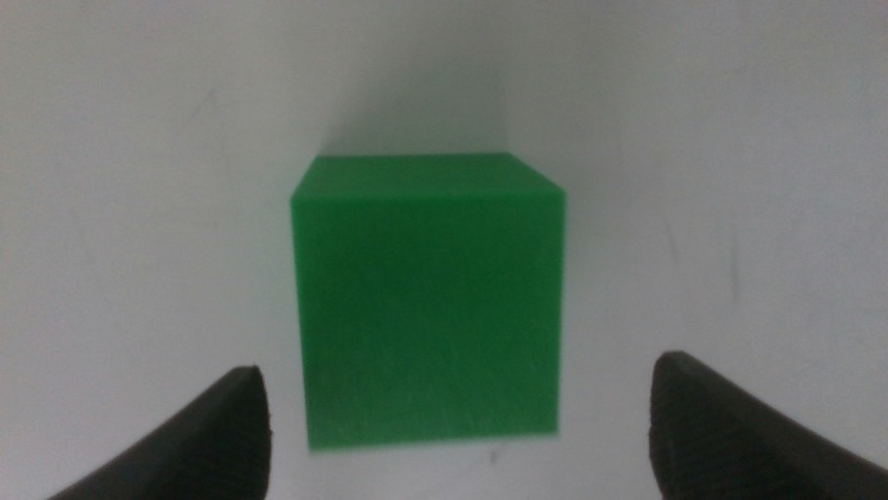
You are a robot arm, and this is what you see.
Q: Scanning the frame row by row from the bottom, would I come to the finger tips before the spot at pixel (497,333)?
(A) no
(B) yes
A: B
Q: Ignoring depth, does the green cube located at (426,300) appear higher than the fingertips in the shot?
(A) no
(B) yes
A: B
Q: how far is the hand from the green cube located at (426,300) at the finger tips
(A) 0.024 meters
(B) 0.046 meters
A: A
